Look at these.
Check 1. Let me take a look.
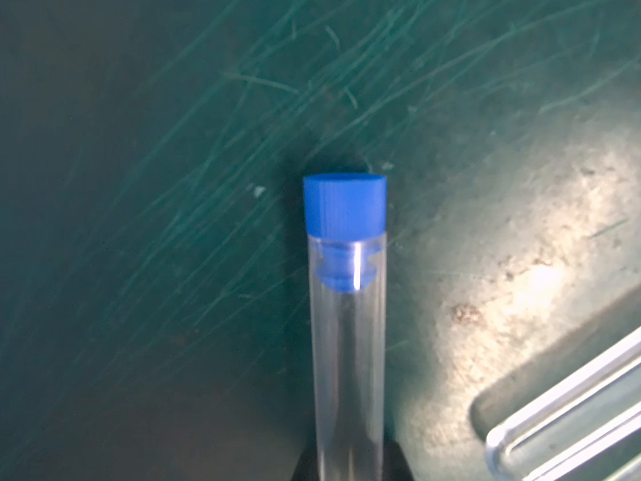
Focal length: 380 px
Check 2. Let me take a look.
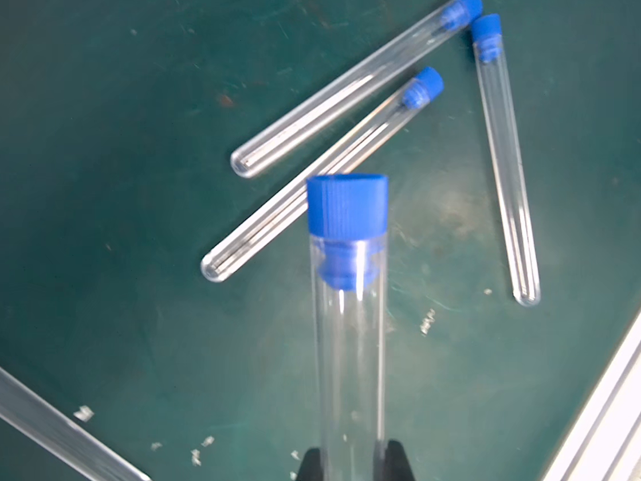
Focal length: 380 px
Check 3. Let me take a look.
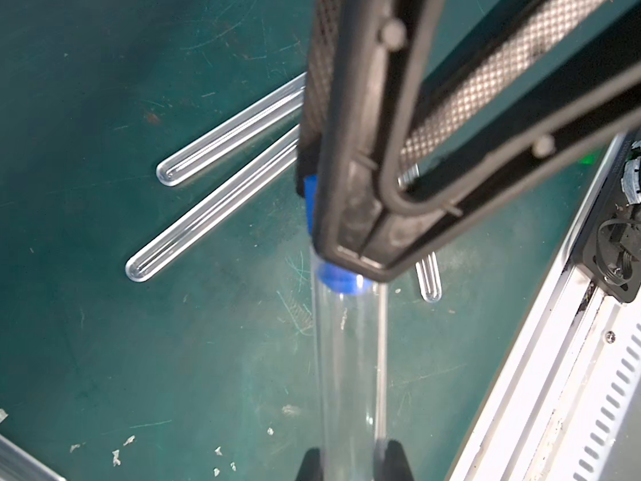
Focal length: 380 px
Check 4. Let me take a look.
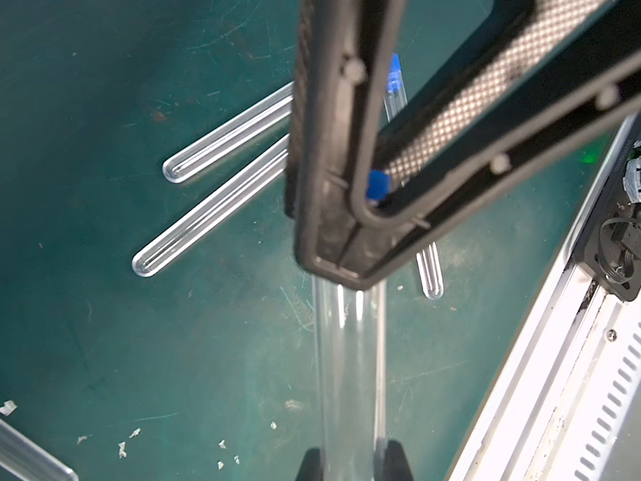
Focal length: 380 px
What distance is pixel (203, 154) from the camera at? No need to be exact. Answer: Its depth is about 234 mm.
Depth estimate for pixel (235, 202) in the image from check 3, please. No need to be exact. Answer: It's 237 mm away.
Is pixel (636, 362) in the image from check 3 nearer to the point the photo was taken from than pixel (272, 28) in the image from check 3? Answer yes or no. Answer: no
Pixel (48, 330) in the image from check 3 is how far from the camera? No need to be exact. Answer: 217 mm.
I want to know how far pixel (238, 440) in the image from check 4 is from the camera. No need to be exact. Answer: Around 244 mm.
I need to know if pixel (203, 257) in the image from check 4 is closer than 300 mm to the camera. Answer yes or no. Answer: yes
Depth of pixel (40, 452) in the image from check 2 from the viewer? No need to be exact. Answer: It's 211 mm away.
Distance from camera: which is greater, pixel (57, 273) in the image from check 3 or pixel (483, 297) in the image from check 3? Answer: My answer is pixel (483, 297) in the image from check 3.
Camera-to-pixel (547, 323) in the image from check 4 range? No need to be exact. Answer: About 298 mm.
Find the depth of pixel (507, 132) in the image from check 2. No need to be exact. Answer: About 222 mm from the camera.
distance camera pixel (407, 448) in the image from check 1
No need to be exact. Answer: Roughly 94 mm.
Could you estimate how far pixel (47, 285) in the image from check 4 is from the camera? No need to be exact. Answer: 220 mm, roughly.
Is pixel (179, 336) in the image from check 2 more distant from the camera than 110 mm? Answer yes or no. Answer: yes
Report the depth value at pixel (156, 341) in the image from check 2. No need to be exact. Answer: 211 mm, roughly.
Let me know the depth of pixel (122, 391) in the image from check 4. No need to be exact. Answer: I'd say 229 mm.
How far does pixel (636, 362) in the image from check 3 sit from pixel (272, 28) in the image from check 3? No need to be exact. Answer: Somewhere around 387 mm.
